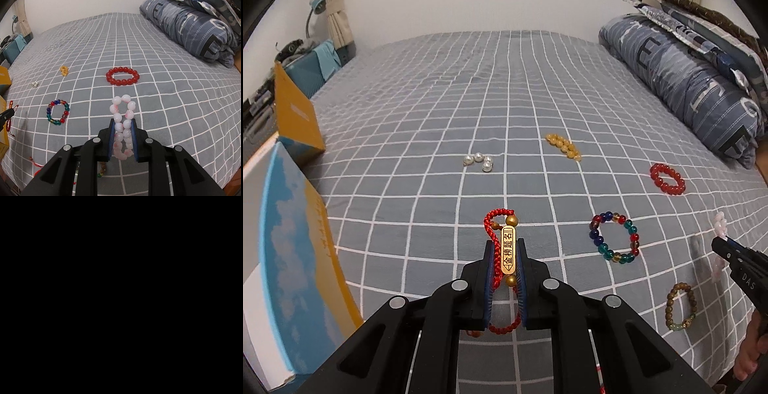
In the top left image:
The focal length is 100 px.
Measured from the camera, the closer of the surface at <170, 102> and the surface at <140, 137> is the surface at <140, 137>.
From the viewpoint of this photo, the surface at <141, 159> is 6.0 centimetres away.
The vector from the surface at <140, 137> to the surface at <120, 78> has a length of 17.3 centimetres.
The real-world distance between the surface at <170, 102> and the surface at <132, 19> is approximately 83.1 centimetres.
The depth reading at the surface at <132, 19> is 63.8 centimetres.
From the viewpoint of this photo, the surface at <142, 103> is 19.0 centimetres away.
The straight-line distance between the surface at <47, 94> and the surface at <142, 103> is 25.1 centimetres.
